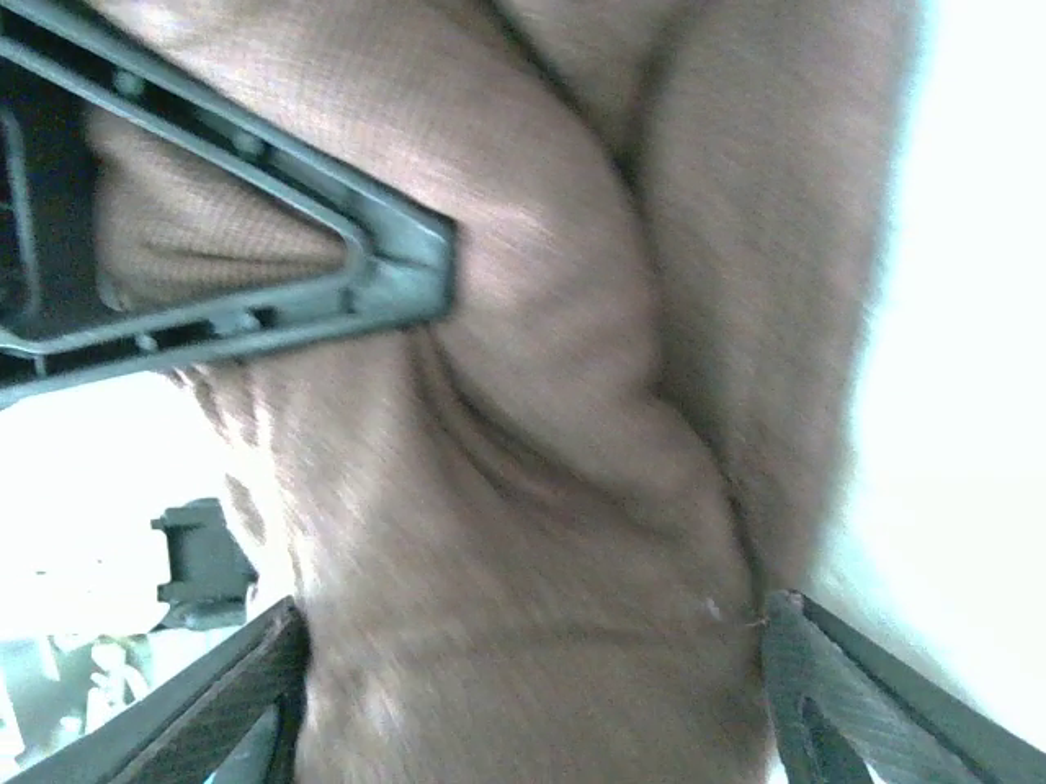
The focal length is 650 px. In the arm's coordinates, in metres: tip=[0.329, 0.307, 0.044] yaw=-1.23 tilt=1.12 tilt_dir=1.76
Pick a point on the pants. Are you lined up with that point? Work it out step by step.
Pants: at (540, 490)
Where the gripper would land if it went straight down: (542, 629)
Offset right in the picture ≈ -0.005 m
Offset up in the picture ≈ 0.020 m
Picture right, in the arm's axes = (cos(yaw), sin(yaw)) = (cos(-1.23), sin(-1.23)) = (0.334, -0.942)
Picture up, in the arm's axes = (-sin(yaw), cos(yaw)) = (0.942, 0.334)
Move = offset right × picture right + offset up × picture up = -0.005 × (0.334, -0.942) + 0.020 × (0.942, 0.334) = (0.017, 0.011) m
Target = tip + move = (0.329, 0.307) + (0.017, 0.011) = (0.346, 0.318) m
Distance to move = √(0.017² + 0.011²) = 0.02025 m
Lined up (within 0.02 m)? 0.02025 ≥ 0.02, so no
